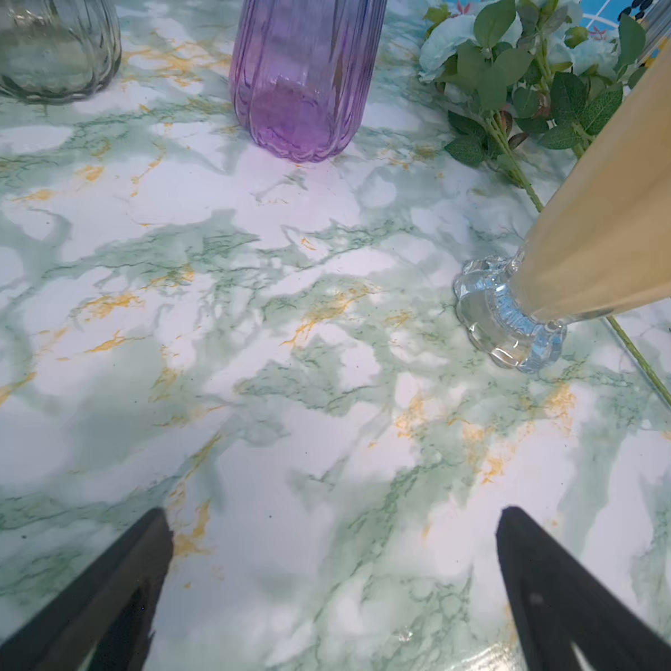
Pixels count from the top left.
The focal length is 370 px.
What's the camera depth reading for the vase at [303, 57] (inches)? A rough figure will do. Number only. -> 10
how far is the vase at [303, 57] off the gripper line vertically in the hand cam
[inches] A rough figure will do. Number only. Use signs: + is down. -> -5
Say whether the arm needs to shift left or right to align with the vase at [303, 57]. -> left
